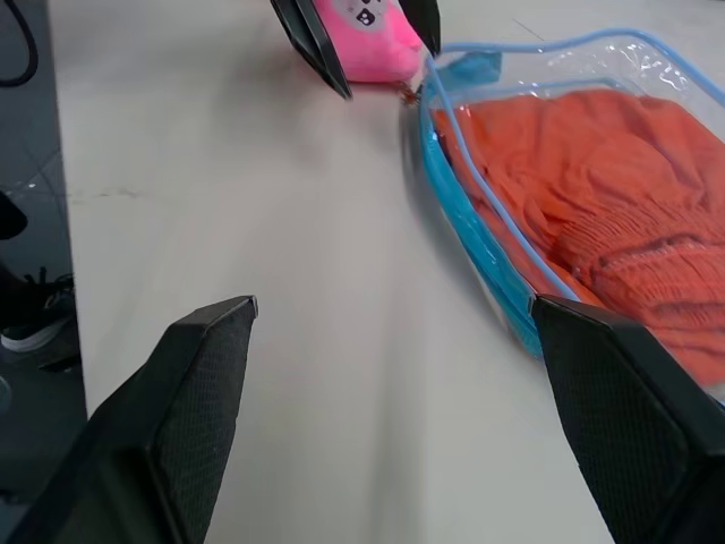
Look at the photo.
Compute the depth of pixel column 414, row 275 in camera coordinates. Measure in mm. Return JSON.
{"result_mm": 234}
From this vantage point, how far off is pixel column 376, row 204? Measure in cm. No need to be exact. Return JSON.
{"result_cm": 26}
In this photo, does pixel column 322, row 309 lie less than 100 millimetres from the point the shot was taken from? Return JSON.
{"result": false}
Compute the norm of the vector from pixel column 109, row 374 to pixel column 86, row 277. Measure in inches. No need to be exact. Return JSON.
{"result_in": 2}
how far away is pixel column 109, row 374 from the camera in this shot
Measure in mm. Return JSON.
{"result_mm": 194}
